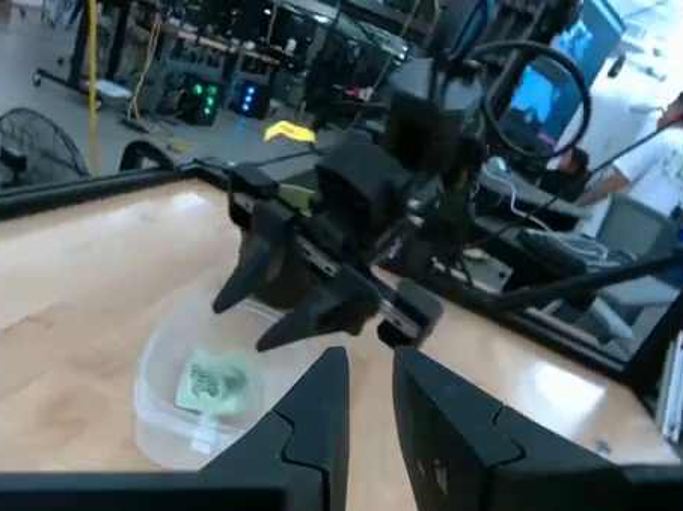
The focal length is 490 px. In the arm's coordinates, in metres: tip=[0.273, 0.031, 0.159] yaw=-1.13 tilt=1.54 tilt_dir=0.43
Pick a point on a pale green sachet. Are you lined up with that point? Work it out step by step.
Pale green sachet: at (213, 383)
Spot straight below the gripper: below the picture
Gap right in the picture ~ -0.026 m
Gap up in the picture ~ 0.201 m
Picture right, in the arm's axes = (cos(yaw), sin(yaw)) = (cos(-1.13), sin(-1.13)) = (0.427, -0.904)
Picture up, in the arm's axes = (-sin(yaw), cos(yaw)) = (0.904, 0.427)
Move = gap right * picture right + gap up * picture up = -0.026 * (0.427, -0.904) + 0.201 * (0.904, 0.427) = (0.171, 0.109) m
Goal = tip + move = (0.273, 0.031) + (0.171, 0.109) = (0.444, 0.140) m
Distance to move = sqrt(0.171**2 + 0.109**2) = 0.203 m
Lined up (within 0.02 m)? 0.203 >= 0.02, so no
